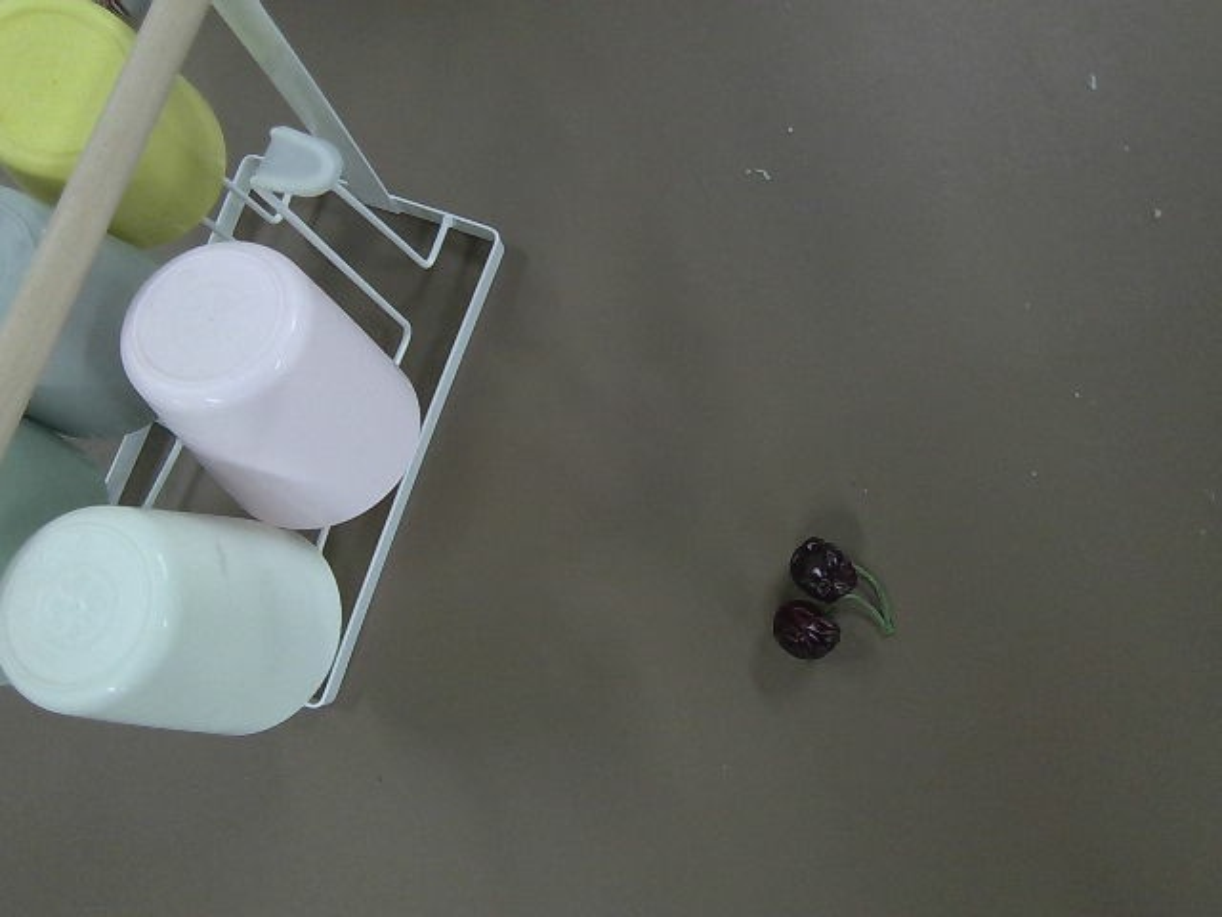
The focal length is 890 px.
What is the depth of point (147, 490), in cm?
40.5
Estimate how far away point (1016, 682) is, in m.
0.377
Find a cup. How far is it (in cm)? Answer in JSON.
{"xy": [273, 386], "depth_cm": 24.9}
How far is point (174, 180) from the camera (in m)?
0.318
